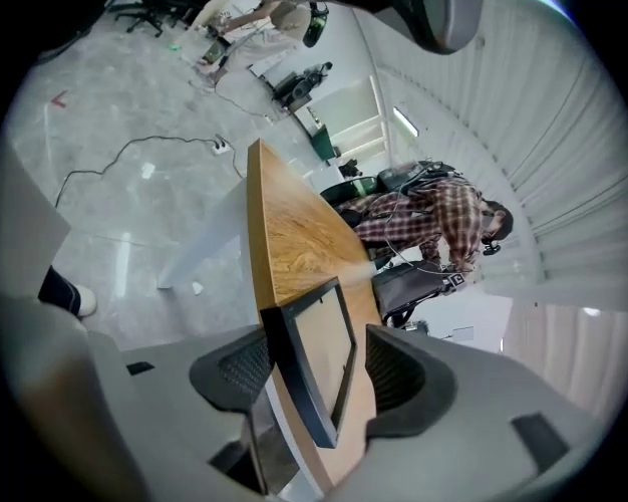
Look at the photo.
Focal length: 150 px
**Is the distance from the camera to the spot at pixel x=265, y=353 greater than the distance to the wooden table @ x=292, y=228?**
No.

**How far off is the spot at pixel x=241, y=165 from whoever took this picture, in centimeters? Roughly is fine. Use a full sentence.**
The spot at pixel x=241, y=165 appears at a camera distance of 128 centimeters.

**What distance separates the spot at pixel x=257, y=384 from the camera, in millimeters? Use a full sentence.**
In camera coordinates, the spot at pixel x=257, y=384 has a depth of 71 millimeters.

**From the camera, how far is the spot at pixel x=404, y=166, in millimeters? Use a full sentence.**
The spot at pixel x=404, y=166 lies at roughly 673 millimeters from the camera.

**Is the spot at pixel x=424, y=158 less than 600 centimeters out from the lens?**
Yes.

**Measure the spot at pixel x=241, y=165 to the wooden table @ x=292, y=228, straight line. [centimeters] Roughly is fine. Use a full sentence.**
The real-world distance between the spot at pixel x=241, y=165 and the wooden table @ x=292, y=228 is approximately 153 centimeters.

